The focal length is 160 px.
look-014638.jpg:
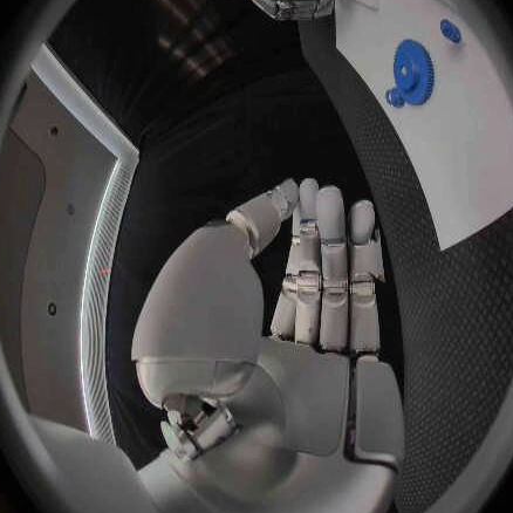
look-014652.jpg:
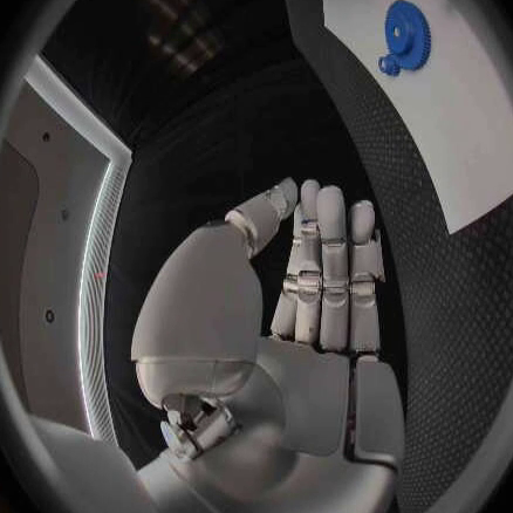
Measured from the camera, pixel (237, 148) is 32 inches away.
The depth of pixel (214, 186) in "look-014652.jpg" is 32 inches.
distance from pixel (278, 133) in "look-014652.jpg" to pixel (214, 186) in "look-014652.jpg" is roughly 16 inches
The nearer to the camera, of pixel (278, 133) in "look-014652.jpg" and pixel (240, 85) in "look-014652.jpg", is pixel (278, 133) in "look-014652.jpg".
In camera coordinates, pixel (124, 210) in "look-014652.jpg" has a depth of 44 inches.
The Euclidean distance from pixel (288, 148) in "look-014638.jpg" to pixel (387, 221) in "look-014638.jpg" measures 26 inches.
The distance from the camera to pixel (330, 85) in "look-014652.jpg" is 11 inches.
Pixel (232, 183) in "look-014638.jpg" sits 32 inches from the camera.
